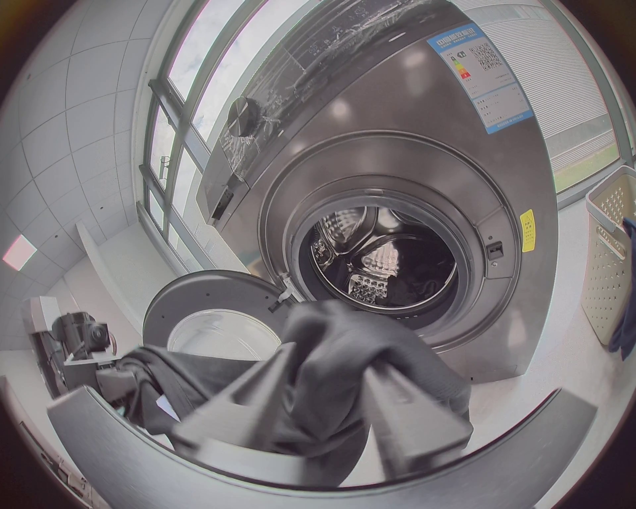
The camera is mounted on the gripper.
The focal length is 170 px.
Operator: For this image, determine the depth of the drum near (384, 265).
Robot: 0.570m or so.
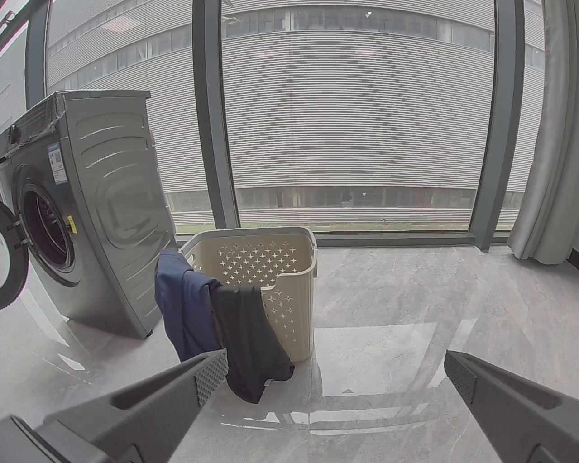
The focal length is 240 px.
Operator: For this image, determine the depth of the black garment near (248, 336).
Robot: 0.537m or so.
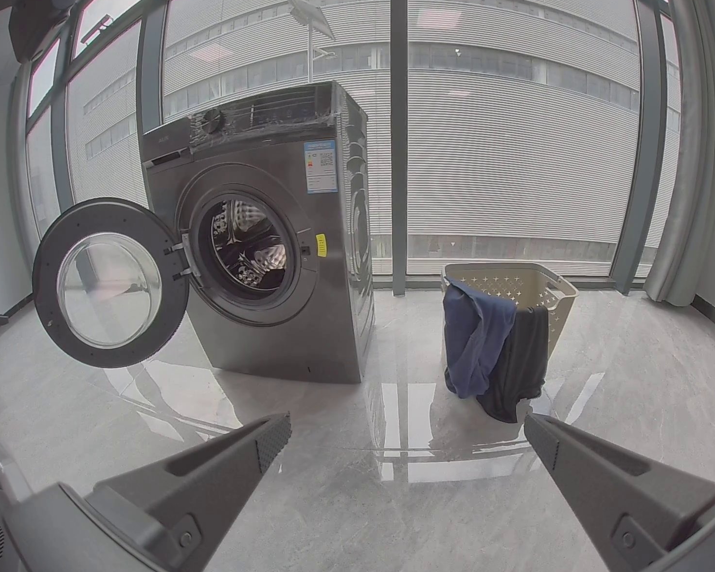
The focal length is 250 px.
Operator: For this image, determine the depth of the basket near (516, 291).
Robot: 0.780m or so.
